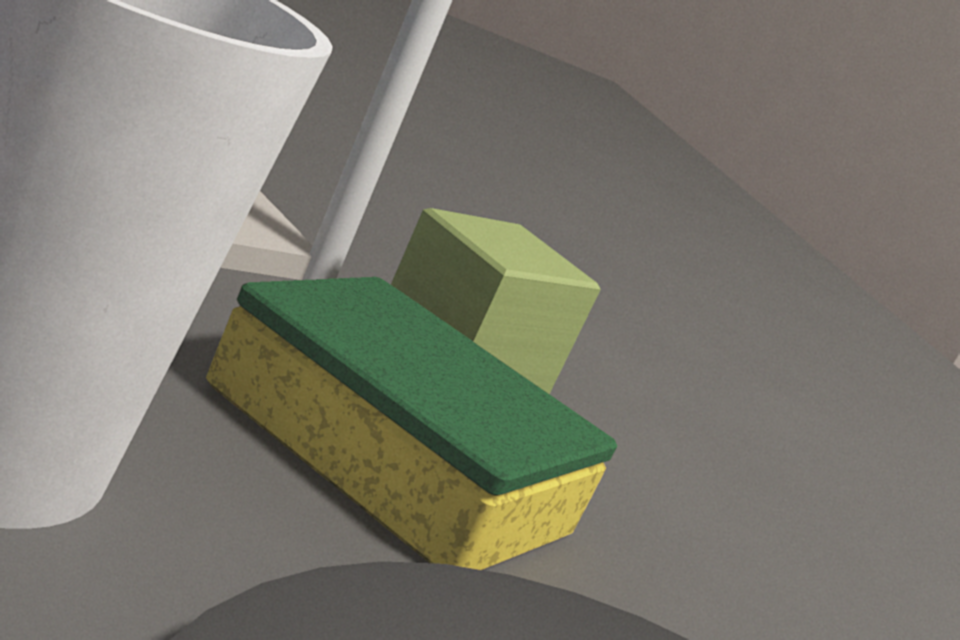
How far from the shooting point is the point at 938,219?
2819 mm

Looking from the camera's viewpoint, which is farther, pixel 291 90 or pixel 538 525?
pixel 538 525

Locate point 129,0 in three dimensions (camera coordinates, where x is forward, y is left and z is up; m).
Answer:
(0.267, 0.072, 0.066)

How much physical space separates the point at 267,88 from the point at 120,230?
35 millimetres

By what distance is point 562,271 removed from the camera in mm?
410

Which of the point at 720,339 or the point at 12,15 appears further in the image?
the point at 720,339

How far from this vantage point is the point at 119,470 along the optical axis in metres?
0.284

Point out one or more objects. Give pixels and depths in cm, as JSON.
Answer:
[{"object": "cube", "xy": [498, 289], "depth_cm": 38.6}]

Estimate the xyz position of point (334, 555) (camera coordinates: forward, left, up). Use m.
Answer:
(0.289, 0.032, -0.052)

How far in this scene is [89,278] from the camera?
0.225 meters

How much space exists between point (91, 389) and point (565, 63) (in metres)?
1.084

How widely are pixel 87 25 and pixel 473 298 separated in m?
0.202

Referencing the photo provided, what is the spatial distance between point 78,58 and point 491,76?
819 mm

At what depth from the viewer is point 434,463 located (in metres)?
0.299

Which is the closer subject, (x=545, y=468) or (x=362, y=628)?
(x=362, y=628)

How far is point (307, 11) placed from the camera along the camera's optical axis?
92.6 centimetres

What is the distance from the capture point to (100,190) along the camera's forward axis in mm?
217

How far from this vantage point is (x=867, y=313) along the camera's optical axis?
0.782 metres
